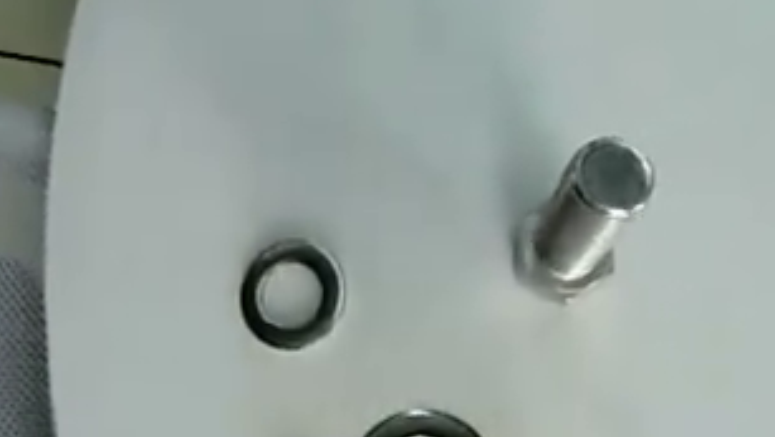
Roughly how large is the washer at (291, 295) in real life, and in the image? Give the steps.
True size: about 3.7 cm
Edge pixels: (291, 241), (291, 349)
Apparent size = 349 - 241 = 108 px
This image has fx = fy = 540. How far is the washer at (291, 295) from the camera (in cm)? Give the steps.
Depth = focal length * true size / apparent size = 540 * 3.7 / 108 = 18.5 cm
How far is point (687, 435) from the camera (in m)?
0.15
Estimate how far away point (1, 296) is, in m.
0.19
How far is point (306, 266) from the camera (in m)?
0.18
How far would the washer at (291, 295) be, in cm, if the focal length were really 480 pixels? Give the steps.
Depth = focal length * true size / apparent size = 480 * 3.7 / 108 = 16.4 cm
